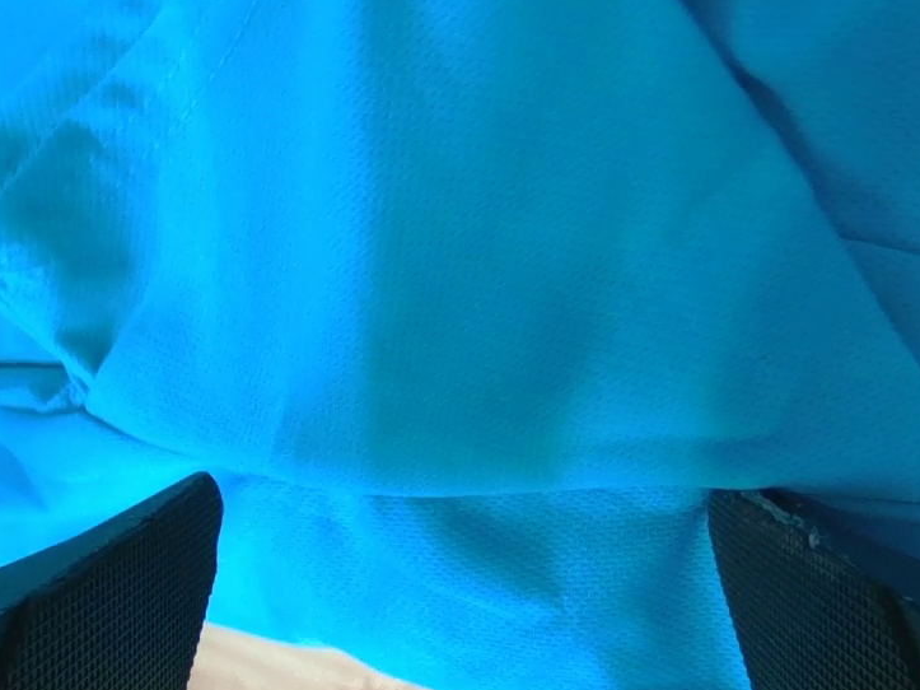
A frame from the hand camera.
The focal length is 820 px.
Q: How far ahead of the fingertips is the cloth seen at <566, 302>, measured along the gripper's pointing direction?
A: 0.5 in
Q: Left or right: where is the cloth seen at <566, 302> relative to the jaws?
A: right
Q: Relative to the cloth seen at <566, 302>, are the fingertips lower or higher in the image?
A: lower
